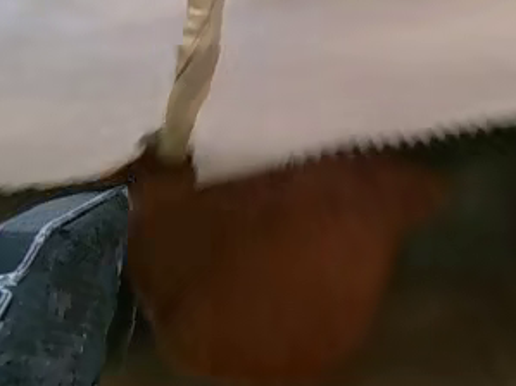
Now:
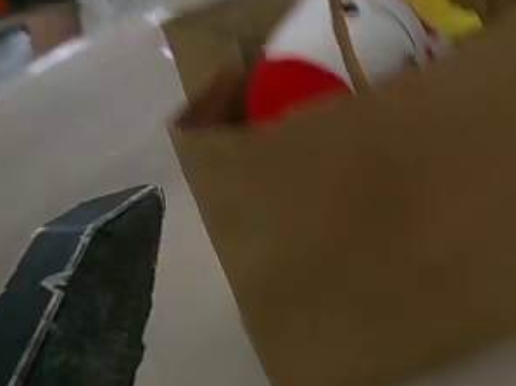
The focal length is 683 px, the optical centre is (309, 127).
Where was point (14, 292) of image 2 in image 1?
on the gripper
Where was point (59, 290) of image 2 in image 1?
on the gripper
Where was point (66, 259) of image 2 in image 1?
on the gripper
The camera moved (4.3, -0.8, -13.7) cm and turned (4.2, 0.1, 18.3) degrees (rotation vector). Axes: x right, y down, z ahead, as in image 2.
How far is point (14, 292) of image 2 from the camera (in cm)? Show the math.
Match in image 1: it moves with the camera, so can't triangulate
Estimated depth ≈ 6.8 cm
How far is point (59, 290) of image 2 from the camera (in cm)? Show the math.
Match in image 1: it moves with the camera, so can't triangulate
Estimated depth ≈ 6.8 cm
